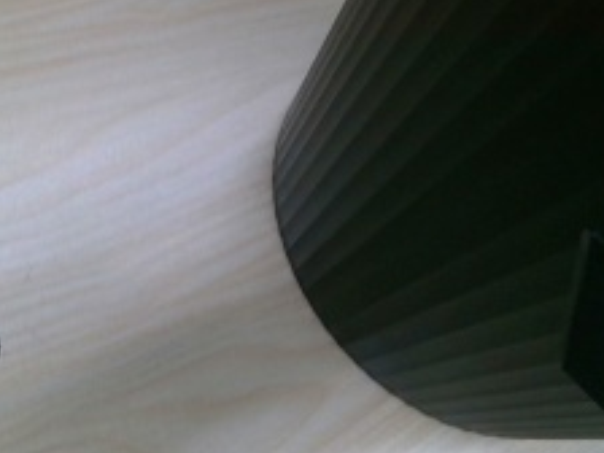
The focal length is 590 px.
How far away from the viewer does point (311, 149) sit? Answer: about 8.2 in
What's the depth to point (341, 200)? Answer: about 7.6 in
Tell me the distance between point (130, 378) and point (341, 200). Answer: about 3.7 in
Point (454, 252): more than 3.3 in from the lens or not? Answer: yes
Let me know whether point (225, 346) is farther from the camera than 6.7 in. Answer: yes
